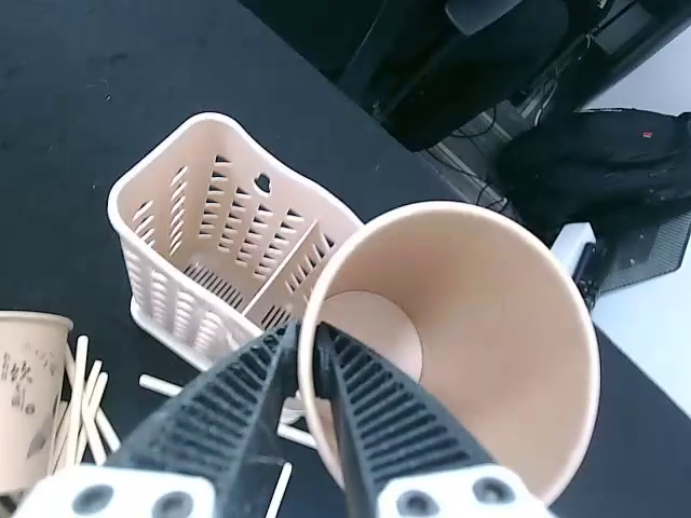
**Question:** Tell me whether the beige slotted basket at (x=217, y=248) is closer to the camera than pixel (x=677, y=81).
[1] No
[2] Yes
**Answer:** [2] Yes

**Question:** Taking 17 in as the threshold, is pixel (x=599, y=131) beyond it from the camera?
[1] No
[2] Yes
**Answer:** [2] Yes

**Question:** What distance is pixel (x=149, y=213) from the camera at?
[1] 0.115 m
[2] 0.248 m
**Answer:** [2] 0.248 m

